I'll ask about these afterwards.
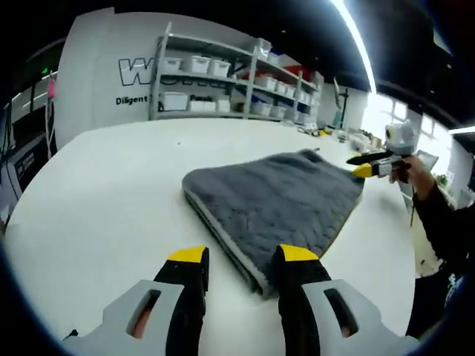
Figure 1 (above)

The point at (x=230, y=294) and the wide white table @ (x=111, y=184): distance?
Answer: Approx. 9.4 inches.
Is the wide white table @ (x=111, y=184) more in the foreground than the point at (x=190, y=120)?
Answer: Yep.
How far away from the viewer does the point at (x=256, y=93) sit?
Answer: Approx. 128.4 inches.
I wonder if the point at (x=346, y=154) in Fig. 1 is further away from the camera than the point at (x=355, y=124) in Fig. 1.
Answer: Nope.
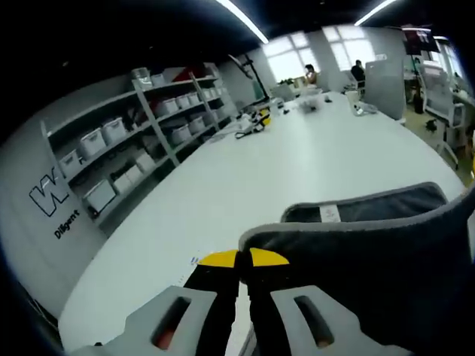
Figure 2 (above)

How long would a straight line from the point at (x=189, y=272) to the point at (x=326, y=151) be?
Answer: Approx. 17.6 inches.
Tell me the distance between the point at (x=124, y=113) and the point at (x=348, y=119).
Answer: Approx. 115.8 inches.
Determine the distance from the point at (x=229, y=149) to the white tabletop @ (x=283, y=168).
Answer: Approx. 16.7 inches.
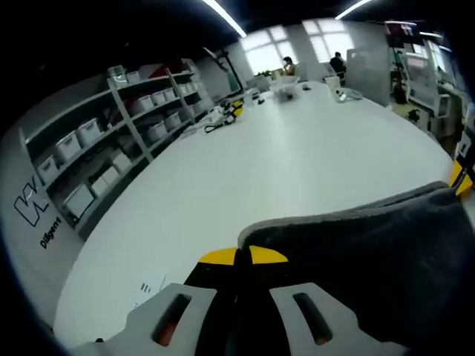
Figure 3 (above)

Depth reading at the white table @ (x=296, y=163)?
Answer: Approx. 11.3 inches.
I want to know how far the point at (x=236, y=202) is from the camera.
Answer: Approx. 10.6 inches.
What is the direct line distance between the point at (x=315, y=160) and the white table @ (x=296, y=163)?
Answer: Approx. 1.4 inches.
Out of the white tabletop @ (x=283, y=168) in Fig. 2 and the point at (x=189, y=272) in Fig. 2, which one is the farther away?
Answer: The white tabletop @ (x=283, y=168) in Fig. 2.
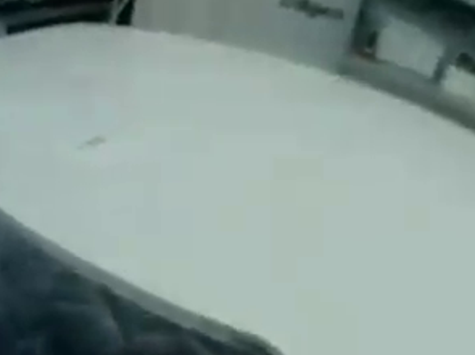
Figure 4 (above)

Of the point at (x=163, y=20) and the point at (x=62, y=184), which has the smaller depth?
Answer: The point at (x=62, y=184).
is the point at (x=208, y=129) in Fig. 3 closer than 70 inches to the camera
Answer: Yep.
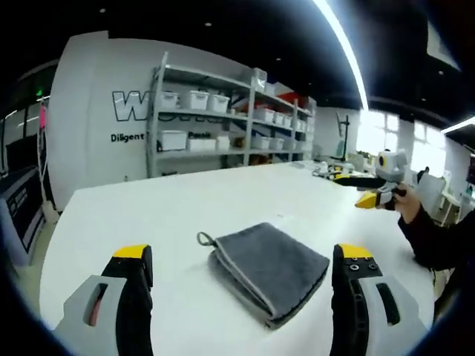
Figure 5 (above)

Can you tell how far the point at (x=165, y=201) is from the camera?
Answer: Approx. 20.1 inches.
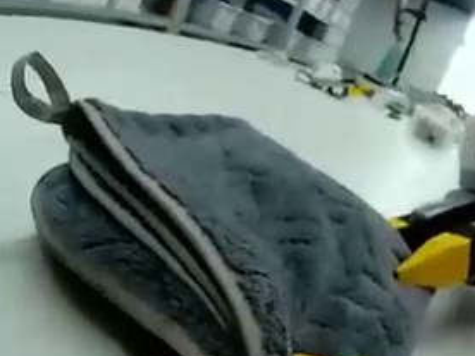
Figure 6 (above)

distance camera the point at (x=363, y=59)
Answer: Approx. 214.3 inches.
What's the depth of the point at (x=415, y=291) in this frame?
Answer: Approx. 6.9 inches.
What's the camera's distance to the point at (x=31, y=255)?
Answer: Approx. 6.0 inches.
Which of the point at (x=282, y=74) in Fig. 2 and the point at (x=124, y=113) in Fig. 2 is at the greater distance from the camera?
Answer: The point at (x=282, y=74) in Fig. 2.
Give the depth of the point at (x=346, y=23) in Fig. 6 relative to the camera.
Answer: Approx. 186.1 inches.
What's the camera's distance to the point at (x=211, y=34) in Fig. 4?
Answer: Approx. 93.6 inches.
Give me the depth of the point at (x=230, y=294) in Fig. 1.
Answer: Approx. 3.8 inches.
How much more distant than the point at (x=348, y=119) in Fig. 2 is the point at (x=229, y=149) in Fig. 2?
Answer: Approx. 11.1 inches.
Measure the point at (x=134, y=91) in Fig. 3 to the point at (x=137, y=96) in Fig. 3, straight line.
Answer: Approx. 15.3 inches.
